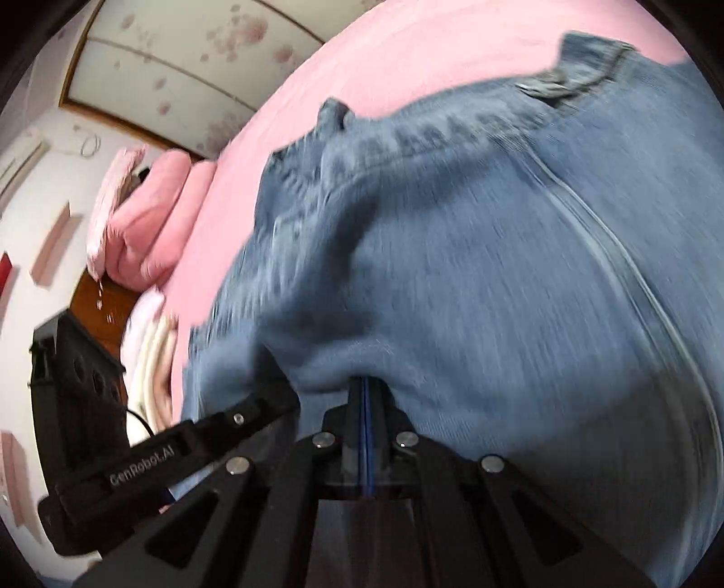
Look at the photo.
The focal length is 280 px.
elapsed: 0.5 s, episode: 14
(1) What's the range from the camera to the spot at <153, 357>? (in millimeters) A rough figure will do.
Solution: 407 millimetres.
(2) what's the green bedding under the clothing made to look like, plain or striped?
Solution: it's pink, not green, and looks plain
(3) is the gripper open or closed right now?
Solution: looks closed
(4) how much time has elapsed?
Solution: 0.5 seconds have elapsed.
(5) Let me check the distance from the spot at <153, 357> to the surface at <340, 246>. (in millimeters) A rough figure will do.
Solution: 485 millimetres.
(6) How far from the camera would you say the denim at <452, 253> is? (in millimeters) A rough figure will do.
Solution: 106 millimetres.
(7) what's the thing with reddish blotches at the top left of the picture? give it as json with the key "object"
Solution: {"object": "paneled doors with a blotchy floral pattern"}
